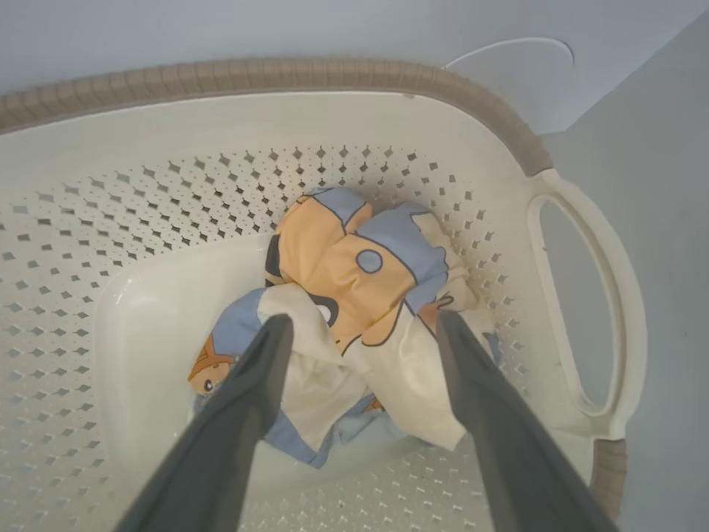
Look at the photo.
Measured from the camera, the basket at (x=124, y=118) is 13.6 cm away.
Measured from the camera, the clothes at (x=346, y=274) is 17.7 cm away.
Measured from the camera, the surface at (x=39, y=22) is 9.9 cm away.
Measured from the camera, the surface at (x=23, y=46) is 10.5 cm away.
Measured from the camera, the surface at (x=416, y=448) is 23.5 cm away.
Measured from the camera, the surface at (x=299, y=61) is 13.6 cm away.
